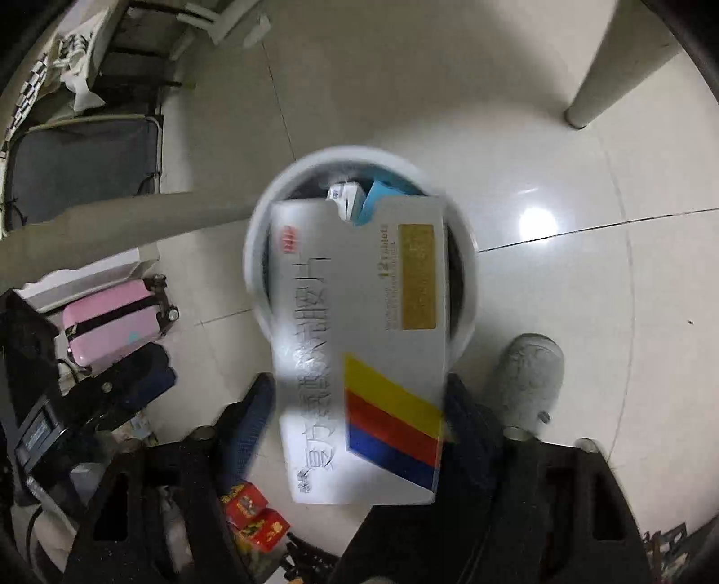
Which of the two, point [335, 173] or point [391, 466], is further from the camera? point [335, 173]
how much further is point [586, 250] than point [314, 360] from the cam approximately 206 mm
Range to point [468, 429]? approximately 81 mm
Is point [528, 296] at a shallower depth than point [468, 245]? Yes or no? no
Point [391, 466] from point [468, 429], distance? approximately 53 mm
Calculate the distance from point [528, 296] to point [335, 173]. approximately 348 mm
